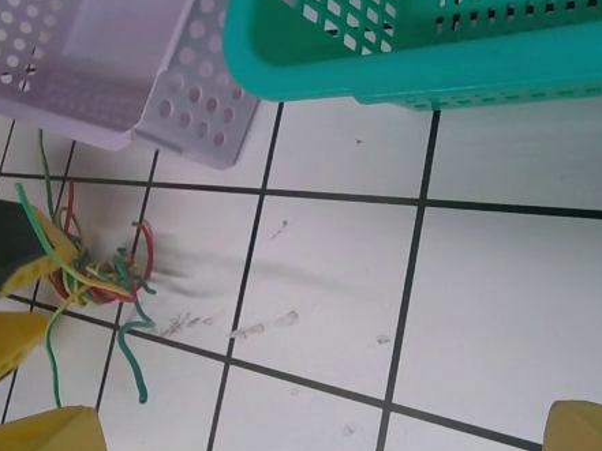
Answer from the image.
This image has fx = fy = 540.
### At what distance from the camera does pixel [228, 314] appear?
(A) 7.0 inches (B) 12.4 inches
(B)

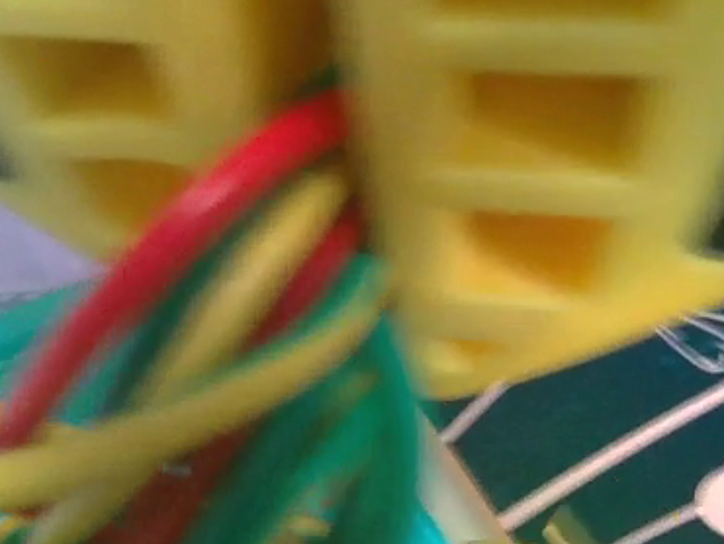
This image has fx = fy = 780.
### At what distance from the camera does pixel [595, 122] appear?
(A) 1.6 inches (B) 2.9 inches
(A)

